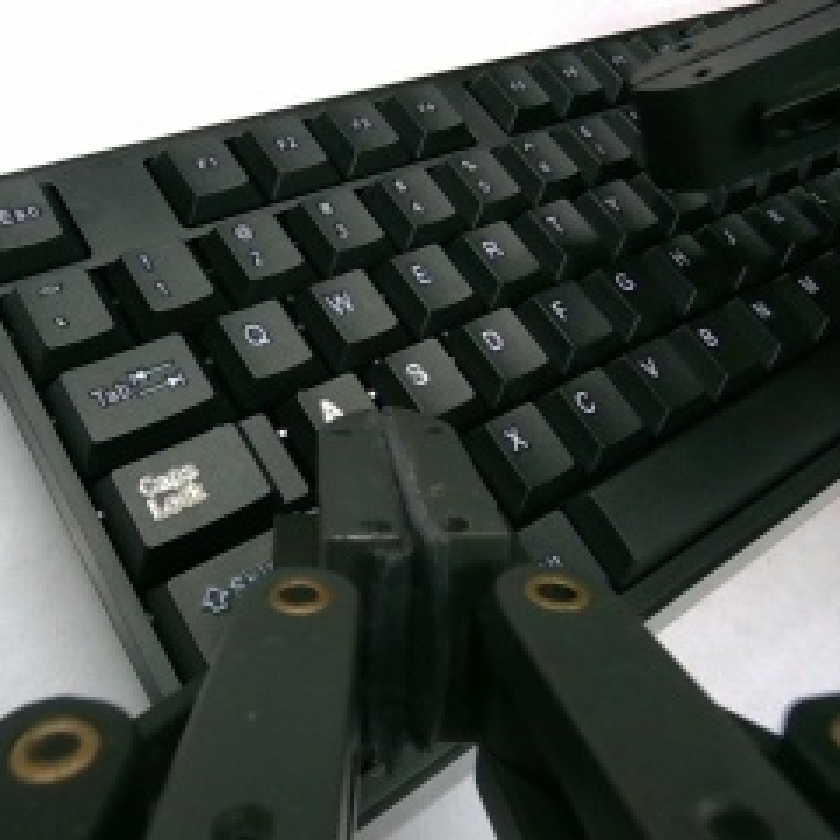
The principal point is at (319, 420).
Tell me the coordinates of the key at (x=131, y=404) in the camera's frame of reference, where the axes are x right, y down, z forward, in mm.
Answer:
-30, -3, 123
